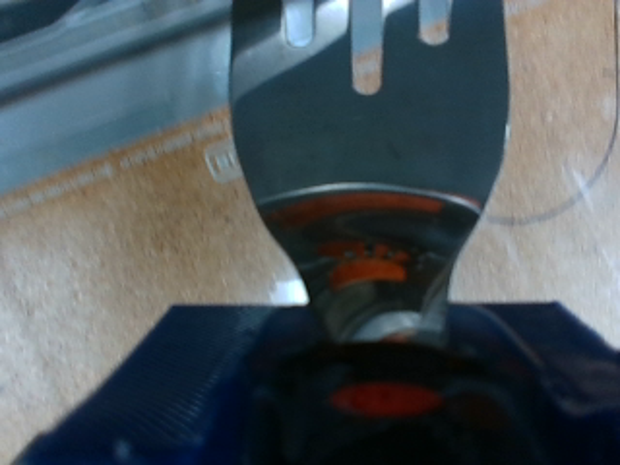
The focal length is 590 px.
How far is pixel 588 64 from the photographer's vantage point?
29.7 centimetres

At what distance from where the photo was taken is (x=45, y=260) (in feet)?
0.799

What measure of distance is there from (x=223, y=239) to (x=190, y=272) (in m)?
0.020

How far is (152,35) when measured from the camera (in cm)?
17.9

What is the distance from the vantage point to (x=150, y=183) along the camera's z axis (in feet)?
0.829

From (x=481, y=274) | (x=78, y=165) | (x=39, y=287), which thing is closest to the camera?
(x=78, y=165)

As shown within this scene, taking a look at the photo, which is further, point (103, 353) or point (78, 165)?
point (103, 353)

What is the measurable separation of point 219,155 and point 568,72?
19.3 cm

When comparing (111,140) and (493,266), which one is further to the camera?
(493,266)

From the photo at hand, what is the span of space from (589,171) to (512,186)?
0.044m

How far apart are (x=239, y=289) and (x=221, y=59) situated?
0.359 feet

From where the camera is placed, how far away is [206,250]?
256 millimetres

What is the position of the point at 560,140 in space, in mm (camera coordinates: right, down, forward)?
(123, -28, 292)

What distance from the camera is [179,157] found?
0.838 feet

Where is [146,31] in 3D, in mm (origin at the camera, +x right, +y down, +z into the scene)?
(-52, -50, 177)

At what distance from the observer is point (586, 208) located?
294mm

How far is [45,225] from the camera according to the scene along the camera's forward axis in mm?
244

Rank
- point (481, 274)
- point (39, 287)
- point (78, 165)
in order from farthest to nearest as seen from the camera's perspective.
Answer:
point (481, 274), point (39, 287), point (78, 165)

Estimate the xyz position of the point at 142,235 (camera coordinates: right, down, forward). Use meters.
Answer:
(-0.076, 0.016, 0.251)

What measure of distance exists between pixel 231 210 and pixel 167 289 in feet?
0.147

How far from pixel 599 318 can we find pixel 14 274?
0.277 m

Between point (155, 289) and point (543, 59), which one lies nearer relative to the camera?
point (155, 289)

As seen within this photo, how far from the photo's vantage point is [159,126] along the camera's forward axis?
19.0 centimetres
